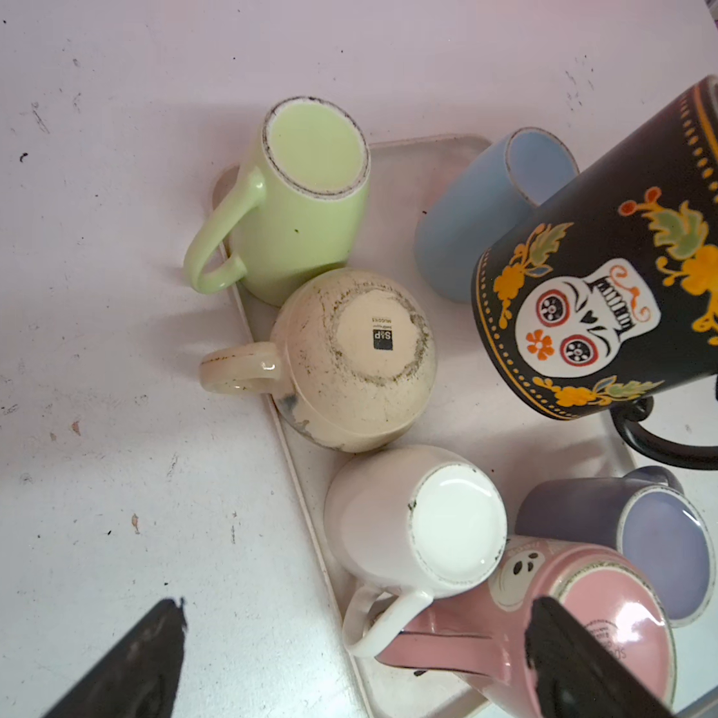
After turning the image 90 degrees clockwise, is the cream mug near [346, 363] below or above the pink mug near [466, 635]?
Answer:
Above
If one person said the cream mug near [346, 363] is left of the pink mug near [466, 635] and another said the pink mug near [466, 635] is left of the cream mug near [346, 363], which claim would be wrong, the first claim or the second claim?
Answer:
The second claim
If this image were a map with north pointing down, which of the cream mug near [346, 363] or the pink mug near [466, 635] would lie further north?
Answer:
The pink mug
